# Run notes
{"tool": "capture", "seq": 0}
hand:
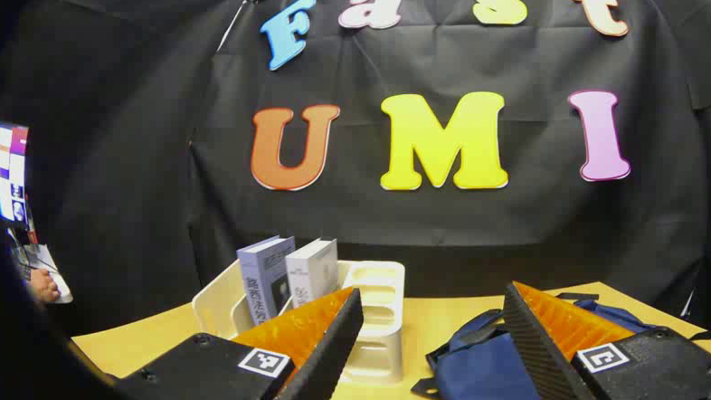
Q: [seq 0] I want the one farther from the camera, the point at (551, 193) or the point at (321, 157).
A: point at (321, 157)
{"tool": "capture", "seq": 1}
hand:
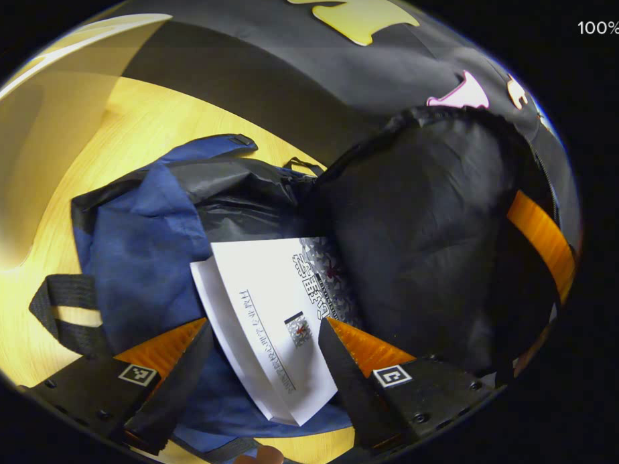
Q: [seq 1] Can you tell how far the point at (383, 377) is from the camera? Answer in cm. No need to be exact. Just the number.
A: 7
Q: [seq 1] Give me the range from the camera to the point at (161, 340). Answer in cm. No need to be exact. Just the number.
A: 9
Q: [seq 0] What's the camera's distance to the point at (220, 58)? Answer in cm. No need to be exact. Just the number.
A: 93
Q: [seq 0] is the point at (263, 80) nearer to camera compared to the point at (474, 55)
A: No
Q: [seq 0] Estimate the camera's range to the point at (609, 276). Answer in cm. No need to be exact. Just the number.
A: 51
